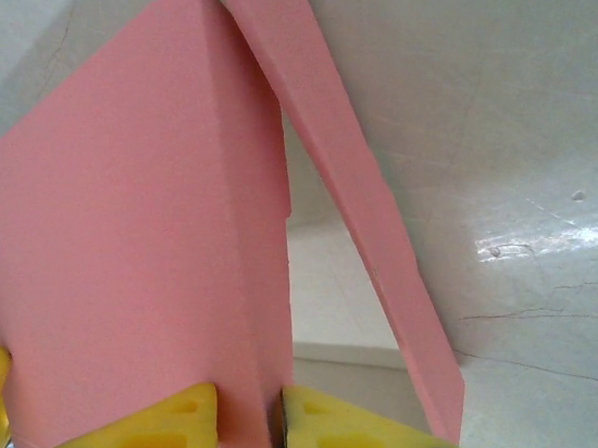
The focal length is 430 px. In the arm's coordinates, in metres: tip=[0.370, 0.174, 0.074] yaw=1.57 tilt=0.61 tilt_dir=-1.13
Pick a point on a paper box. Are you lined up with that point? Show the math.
Paper box: pixel (121, 234)
Where the gripper would land, going straight down: (251, 407)
Error right in the picture ≈ -0.047 m
Error up in the picture ≈ 0.019 m
Picture right, in the arm's axes = (cos(yaw), sin(yaw)) = (cos(1.57), sin(1.57)) = (0.001, 1.000)
Picture up, in the arm's axes = (-sin(yaw), cos(yaw)) = (-1.000, 0.001)
Move = error right × picture right + error up × picture up = -0.047 × (0.001, 1.000) + 0.019 × (-1.000, 0.001) = (-0.019, -0.047) m
New position = tip + move = (0.370, 0.174) + (-0.019, -0.047) = (0.351, 0.127) m
Distance to move = √((-0.019)² + (-0.047)²) = 0.051 m
Lined up (within 0.02 m)? 0.051 ≥ 0.02, so no
